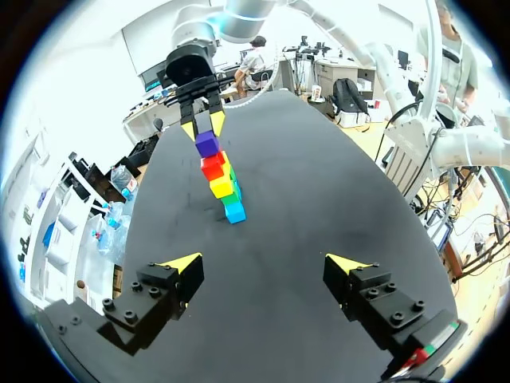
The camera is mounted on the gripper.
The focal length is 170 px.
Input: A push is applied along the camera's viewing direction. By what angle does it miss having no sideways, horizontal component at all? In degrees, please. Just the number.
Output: 41
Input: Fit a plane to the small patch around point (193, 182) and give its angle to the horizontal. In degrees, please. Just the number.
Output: 0
